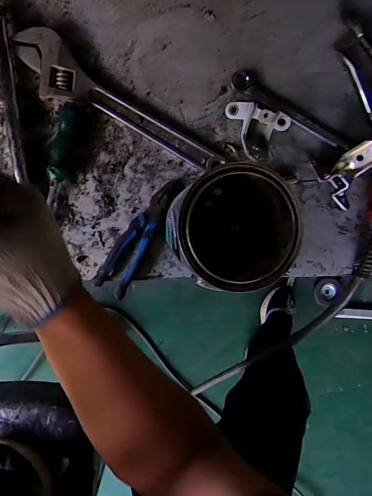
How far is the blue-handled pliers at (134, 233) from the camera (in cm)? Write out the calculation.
Edge pixels: (173, 181), (115, 296)
Physical size across the view ≈ 20.1 cm
Size in pixels = sqrt((173 - 115)^2 + (296 - 181)^2) = 129 px
Focal length ≈ 360 px
Depth = focal length * physical size / size in pixels = 360 * 20.1 / 129 = 56.1 cm
